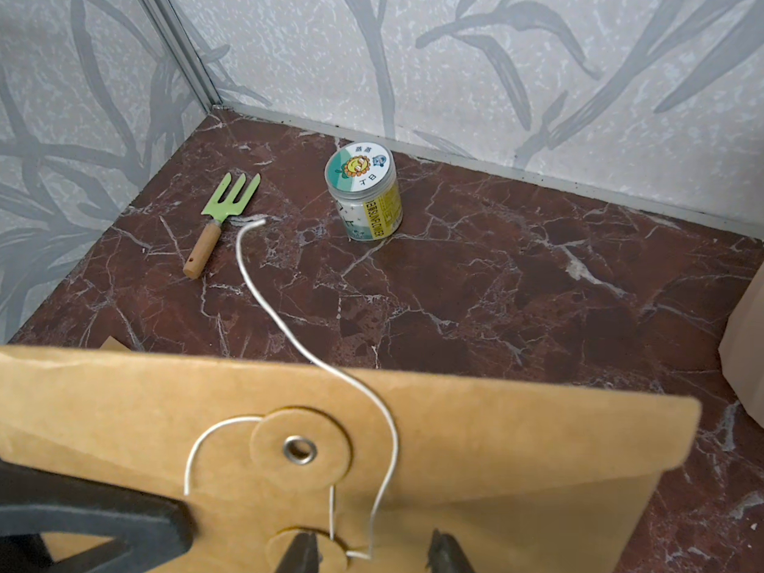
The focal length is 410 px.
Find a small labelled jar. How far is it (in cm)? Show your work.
Location: (361, 167)
Edges: (332, 196), (398, 185)
Apparent span = √((398 - 332)² + (196 - 185)²) = 67 px
True span ≈ 7.9 cm
Distance = focal length · true span / apparent span = 410 · 7.9 / 67 = 48.3 cm
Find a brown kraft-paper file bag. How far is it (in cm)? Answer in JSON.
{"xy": [531, 467], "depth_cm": 9.5}
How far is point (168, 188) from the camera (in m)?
0.683
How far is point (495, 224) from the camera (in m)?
0.518
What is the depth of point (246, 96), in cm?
75.7
